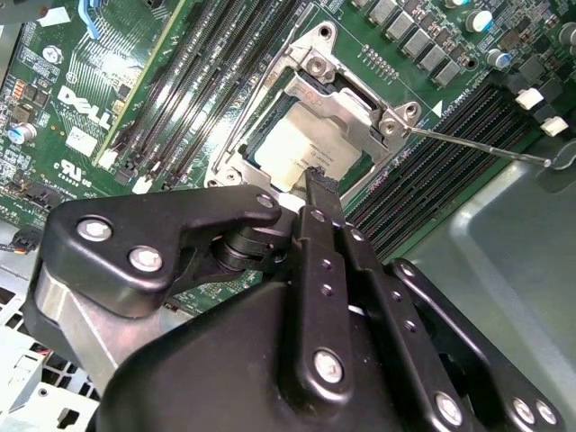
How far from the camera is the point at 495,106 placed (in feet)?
0.556

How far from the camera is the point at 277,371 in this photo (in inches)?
2.63

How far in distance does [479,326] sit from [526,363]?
0.024 metres

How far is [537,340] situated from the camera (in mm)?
135

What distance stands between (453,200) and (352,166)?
0.064 m

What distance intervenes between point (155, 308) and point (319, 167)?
124 mm

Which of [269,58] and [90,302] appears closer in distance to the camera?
[90,302]

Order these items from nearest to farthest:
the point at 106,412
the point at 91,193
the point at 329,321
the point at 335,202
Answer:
1. the point at 106,412
2. the point at 329,321
3. the point at 335,202
4. the point at 91,193

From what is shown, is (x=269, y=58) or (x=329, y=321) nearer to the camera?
(x=329, y=321)

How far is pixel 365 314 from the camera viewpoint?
0.094m

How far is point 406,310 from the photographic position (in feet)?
0.305

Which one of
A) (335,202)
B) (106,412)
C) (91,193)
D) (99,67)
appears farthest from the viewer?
(91,193)

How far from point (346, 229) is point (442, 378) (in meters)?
0.057

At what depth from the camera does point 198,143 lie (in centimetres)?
18.0

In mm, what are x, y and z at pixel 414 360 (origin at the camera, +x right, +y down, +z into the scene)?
(27, 31, 75)

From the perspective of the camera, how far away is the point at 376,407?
0.069 meters

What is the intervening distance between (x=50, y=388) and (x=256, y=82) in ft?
0.579

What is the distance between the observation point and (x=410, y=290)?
0.115 meters

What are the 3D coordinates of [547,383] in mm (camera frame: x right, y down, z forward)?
(92, 60, 125)

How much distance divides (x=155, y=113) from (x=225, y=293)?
12.3 centimetres

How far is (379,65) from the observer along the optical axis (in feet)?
0.536

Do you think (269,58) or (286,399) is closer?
(286,399)

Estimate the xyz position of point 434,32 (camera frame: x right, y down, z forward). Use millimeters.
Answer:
(65, -79, 155)
